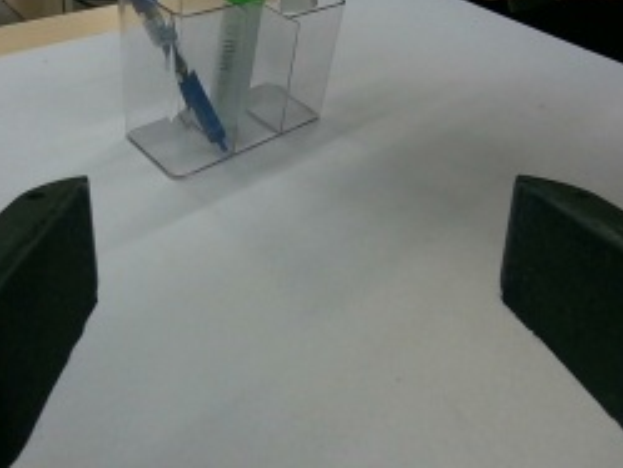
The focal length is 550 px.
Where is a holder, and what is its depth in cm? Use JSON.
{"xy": [256, 51], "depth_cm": 30.0}
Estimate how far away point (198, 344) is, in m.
0.234
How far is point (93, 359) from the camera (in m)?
0.223
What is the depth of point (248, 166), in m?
0.336
